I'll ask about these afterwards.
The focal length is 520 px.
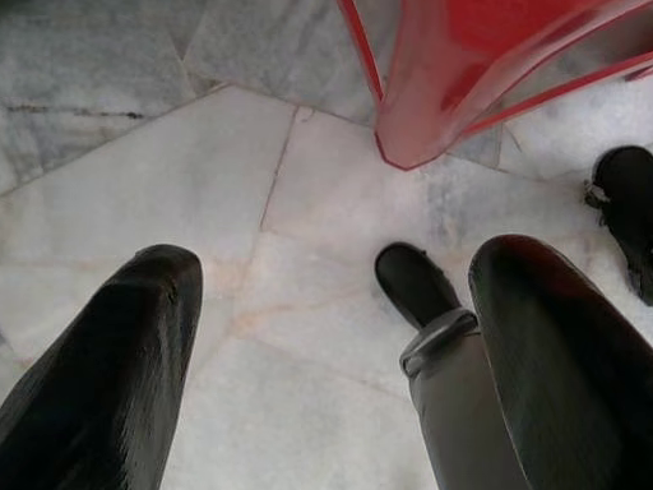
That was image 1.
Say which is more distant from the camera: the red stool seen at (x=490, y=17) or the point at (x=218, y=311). The point at (x=218, y=311)
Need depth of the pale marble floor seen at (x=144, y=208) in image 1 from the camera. 66 cm
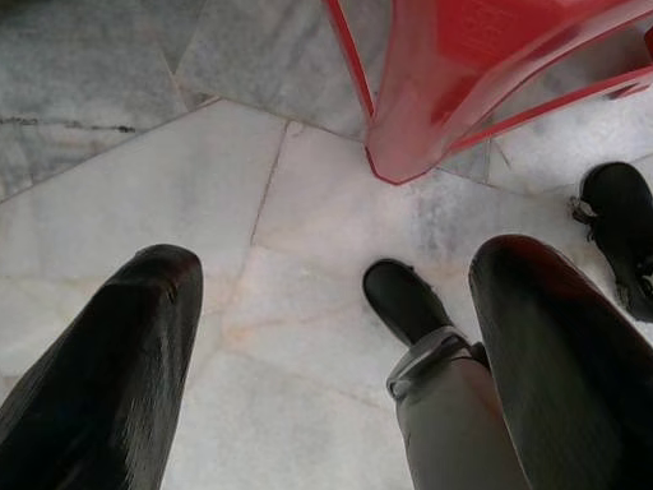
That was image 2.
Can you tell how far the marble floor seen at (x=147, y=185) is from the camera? 65 cm
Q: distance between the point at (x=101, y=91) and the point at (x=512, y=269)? 66 cm
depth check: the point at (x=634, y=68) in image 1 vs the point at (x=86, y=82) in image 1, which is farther The point at (x=86, y=82) in image 1
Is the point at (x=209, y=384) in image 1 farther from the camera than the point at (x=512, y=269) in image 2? Yes
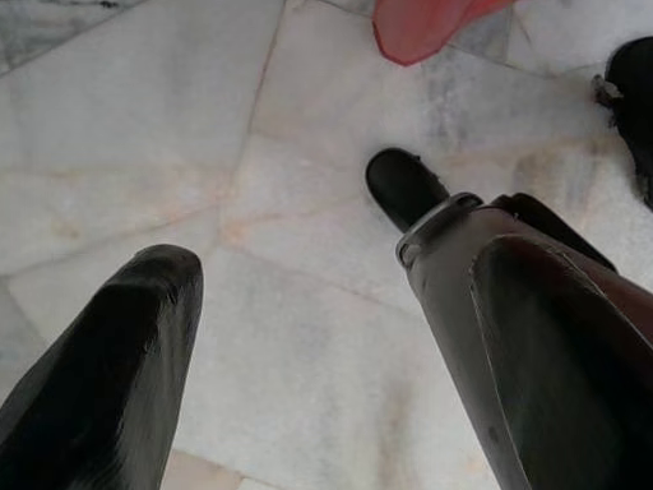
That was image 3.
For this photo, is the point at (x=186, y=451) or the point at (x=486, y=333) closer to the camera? The point at (x=486, y=333)
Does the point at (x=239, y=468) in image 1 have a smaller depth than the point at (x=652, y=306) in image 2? No
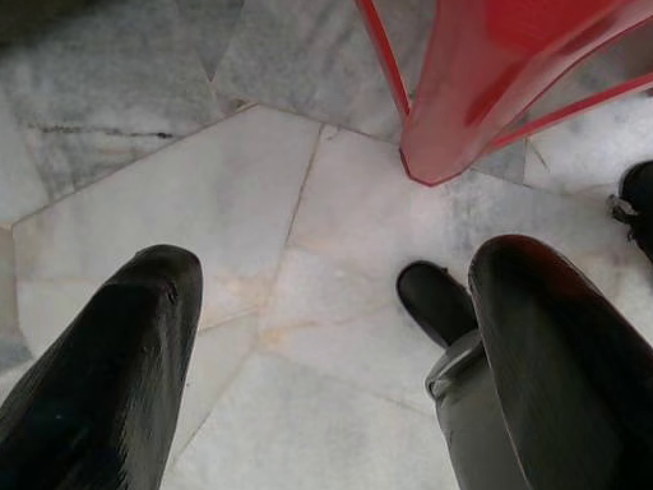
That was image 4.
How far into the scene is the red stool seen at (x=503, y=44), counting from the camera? 23 cm
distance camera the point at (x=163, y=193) 67 cm
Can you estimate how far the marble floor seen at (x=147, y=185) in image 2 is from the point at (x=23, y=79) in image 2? 21 cm
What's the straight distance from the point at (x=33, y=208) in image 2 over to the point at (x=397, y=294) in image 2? 48 cm
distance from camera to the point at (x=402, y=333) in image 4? 65 cm
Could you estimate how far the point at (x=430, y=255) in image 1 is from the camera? 63 cm
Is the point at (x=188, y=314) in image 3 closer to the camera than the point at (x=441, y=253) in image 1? Yes
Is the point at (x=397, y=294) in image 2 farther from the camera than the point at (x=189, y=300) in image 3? Yes
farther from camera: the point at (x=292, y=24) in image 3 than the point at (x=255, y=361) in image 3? No
